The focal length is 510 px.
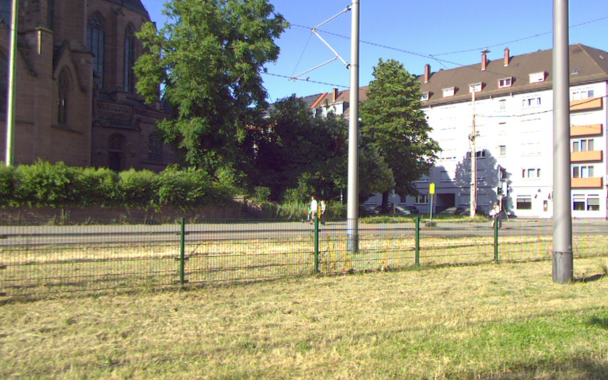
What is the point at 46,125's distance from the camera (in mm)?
32059

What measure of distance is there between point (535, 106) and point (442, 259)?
190ft

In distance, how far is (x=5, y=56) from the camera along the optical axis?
101 ft

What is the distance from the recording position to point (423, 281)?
9.12 metres

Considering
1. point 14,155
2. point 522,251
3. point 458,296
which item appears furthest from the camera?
point 14,155

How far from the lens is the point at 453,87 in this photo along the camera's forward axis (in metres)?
72.4

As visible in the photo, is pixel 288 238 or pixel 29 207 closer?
pixel 288 238

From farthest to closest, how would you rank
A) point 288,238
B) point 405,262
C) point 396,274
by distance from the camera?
point 288,238 → point 405,262 → point 396,274

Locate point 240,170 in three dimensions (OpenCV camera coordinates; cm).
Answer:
(-477, -138, 3791)

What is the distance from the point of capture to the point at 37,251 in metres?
12.9

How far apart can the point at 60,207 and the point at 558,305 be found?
25566mm

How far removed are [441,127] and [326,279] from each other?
220 ft

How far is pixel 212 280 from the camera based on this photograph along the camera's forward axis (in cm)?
881

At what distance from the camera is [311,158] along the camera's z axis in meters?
42.4

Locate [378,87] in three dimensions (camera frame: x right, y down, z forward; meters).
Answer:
(8.10, -10.74, 55.71)

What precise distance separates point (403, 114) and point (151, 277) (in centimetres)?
4923

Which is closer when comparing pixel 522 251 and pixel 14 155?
pixel 522 251

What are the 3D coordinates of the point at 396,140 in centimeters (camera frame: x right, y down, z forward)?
(940, -489, 5250)

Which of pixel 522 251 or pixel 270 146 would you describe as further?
pixel 270 146

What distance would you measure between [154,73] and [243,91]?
6.27 meters

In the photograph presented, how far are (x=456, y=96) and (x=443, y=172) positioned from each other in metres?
10.3

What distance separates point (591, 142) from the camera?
193 feet

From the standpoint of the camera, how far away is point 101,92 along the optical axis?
49.7m
